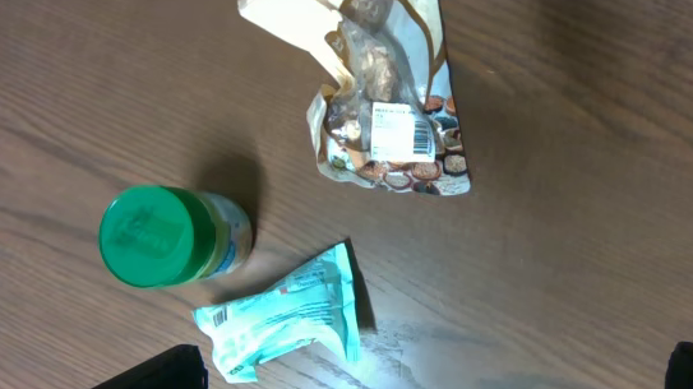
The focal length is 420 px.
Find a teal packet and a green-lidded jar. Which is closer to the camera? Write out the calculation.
Teal packet: at (290, 314), depth ≈ 28.6 cm
Green-lidded jar: at (149, 232), depth ≈ 25.6 cm
Compare the depths: 25.6 < 28.6
Closer to the camera: green-lidded jar
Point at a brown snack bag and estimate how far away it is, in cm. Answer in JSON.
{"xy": [384, 115], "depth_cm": 29.2}
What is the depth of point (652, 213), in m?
0.306
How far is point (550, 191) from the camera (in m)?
0.314
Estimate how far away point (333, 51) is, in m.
0.302
